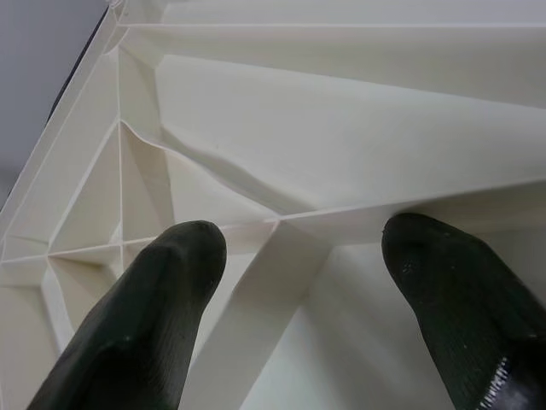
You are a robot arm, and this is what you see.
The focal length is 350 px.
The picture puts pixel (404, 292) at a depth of 8.8 centimetres.
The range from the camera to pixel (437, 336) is 7.5 centimetres.
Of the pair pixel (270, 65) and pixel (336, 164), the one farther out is pixel (270, 65).
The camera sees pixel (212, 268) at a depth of 9.1 centimetres.
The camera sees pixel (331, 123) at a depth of 13.4 centimetres.
